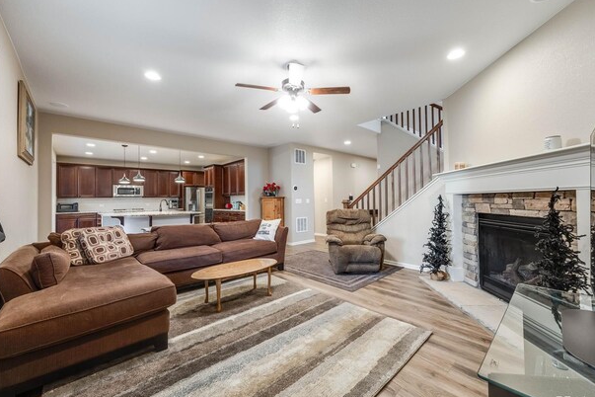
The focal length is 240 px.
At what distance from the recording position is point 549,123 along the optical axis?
2.12 metres

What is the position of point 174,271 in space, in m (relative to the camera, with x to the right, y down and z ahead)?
(-1.56, 0.92, 3.07)

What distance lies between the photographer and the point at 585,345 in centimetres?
102

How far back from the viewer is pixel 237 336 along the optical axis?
2092mm

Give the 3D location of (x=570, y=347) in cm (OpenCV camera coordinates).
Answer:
(123, 67, 103)

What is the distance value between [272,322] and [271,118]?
3.42 meters

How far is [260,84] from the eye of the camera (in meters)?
3.18

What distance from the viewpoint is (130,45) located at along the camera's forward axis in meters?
2.40

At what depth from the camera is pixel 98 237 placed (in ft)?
9.54

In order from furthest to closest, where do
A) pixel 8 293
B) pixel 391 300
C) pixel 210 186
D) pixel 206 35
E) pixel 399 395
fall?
pixel 210 186, pixel 391 300, pixel 206 35, pixel 8 293, pixel 399 395

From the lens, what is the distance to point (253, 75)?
2.95 metres

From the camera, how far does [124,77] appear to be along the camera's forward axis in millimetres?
2996

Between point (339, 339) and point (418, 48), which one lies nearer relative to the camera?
point (339, 339)

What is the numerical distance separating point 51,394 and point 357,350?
2011mm

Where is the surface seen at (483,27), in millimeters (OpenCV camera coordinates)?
(1705, -1561, 2117)

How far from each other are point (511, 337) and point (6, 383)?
2.77 m

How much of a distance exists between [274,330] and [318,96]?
3150 mm

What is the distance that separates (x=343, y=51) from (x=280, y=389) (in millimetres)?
2961

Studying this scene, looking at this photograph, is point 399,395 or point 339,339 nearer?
point 399,395

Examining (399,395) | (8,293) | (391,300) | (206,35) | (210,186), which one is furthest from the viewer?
(210,186)

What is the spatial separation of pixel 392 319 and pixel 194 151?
530cm

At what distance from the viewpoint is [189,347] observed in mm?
1951

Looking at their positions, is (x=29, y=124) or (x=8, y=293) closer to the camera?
(x=8, y=293)
